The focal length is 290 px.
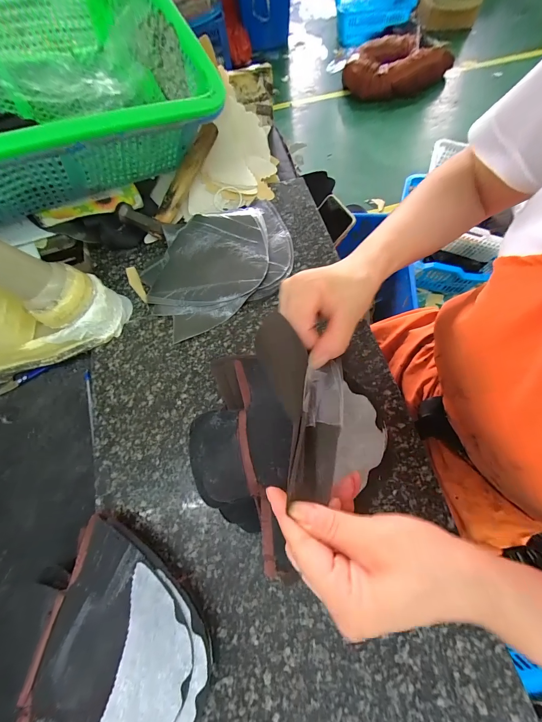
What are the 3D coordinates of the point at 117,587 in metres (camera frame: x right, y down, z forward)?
(-0.133, 0.195, 0.249)

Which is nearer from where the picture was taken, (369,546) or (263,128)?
(369,546)

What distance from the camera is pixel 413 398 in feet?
1.21

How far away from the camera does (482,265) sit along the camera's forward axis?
1140mm

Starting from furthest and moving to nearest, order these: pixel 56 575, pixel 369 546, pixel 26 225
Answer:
pixel 26 225
pixel 56 575
pixel 369 546

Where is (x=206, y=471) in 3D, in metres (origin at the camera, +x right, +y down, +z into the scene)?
(-0.056, 0.097, 0.252)

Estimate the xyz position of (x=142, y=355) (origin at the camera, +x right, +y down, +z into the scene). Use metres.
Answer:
(-0.161, -0.007, 0.361)

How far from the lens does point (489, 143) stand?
230mm

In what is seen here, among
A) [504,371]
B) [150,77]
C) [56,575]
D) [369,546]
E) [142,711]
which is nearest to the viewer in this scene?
[369,546]

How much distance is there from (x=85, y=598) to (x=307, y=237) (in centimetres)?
47.1

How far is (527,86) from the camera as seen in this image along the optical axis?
19.7 cm

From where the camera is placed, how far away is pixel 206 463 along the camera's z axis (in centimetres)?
25.5

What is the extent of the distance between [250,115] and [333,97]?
6.275 feet

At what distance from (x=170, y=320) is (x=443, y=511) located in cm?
37.3

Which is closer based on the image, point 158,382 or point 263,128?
point 158,382

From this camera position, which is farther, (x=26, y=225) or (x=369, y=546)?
(x=26, y=225)

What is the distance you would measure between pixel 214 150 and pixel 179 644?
1.946ft

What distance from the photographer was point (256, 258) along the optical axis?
14.96 inches

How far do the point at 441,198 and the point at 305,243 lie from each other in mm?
171

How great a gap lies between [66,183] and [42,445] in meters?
0.32

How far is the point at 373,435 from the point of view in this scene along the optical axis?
267mm

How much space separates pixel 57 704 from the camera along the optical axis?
22.4cm

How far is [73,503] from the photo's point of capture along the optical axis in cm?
31.6
